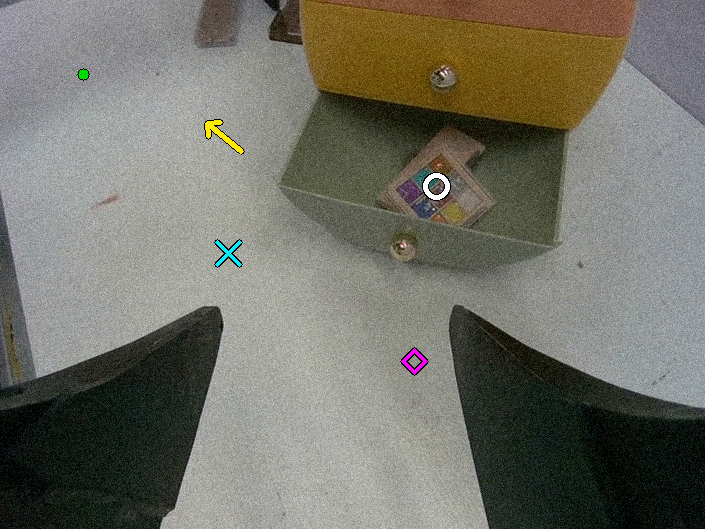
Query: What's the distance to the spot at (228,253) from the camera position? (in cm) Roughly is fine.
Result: The spot at (228,253) is at a depth of 42 centimetres.
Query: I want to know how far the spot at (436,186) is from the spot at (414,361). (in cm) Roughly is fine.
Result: A straight line from the spot at (436,186) to the spot at (414,361) would be 15 centimetres long.
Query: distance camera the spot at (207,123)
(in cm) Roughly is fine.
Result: The spot at (207,123) lies at roughly 49 centimetres from the camera.
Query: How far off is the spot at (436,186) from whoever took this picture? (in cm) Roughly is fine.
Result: The spot at (436,186) appears at a camera distance of 38 centimetres.
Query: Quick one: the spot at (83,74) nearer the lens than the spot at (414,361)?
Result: No.
